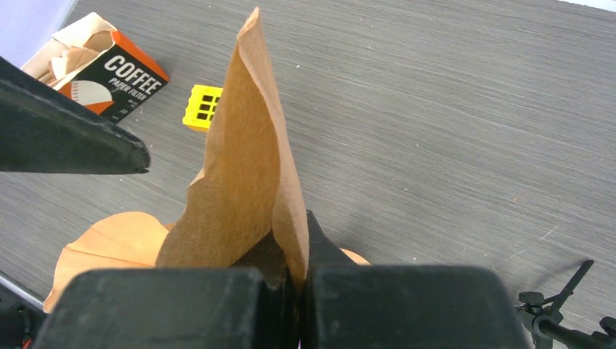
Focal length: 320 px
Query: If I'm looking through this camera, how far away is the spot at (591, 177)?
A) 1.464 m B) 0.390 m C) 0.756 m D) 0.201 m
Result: B
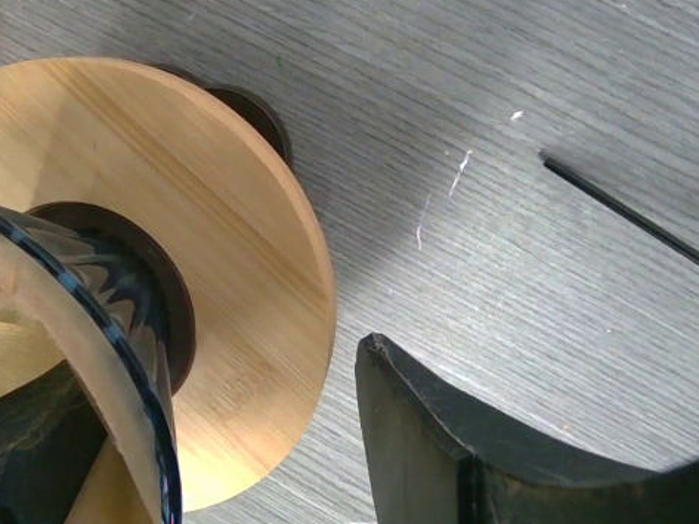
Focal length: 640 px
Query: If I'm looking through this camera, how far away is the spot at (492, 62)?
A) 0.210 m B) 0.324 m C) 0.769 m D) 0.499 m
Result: A
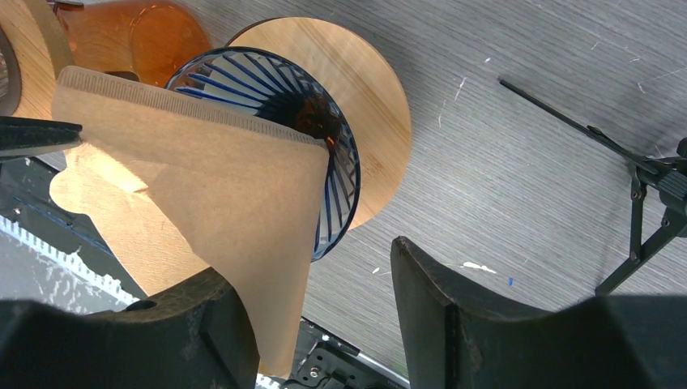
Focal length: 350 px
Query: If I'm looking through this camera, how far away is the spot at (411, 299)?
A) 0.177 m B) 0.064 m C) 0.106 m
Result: C
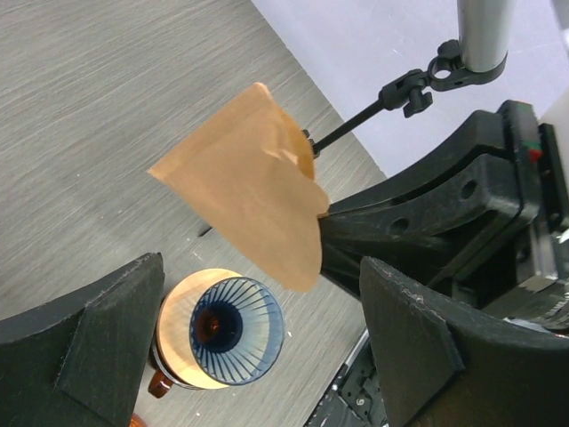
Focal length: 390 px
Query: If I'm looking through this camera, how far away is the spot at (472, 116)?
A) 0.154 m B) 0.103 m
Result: A
